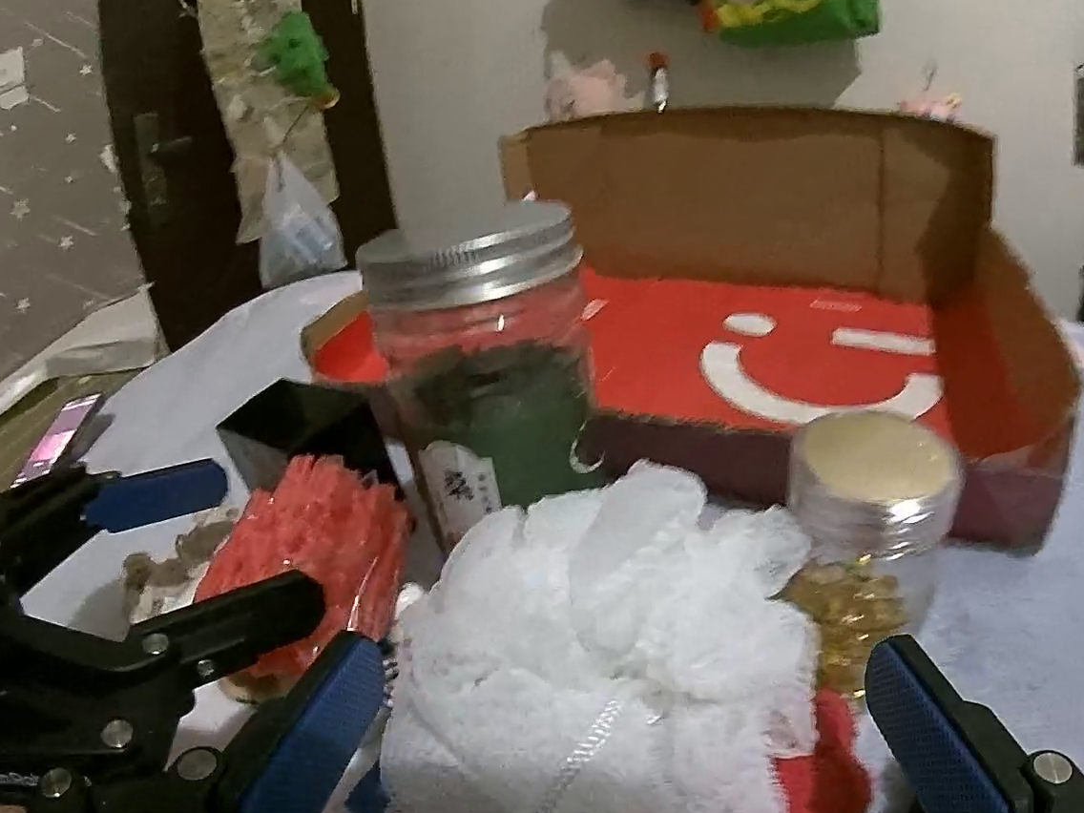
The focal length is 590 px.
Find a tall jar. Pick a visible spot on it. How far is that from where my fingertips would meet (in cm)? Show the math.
Where the fingertips would meet: pixel (626, 634), depth: about 12.9 cm
Tall jar: pixel (480, 334), depth: about 12.5 cm
Forward = object depth - fingertip depth = 12.5 - 12.9 = -0.4 cm
Right of the fingertips: about -3.2 cm
Down from the fingertips: about -6.7 cm
Distance = sqrt(forward^2 + right^2 + down^2) = sqrt((-0.4)^2 + (-3.2)^2 + (-6.7)^2) = 7.4 cm
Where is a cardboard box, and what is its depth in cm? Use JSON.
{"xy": [814, 226], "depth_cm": 38.1}
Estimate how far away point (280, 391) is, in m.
0.217
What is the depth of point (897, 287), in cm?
37.8
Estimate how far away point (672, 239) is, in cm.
43.3
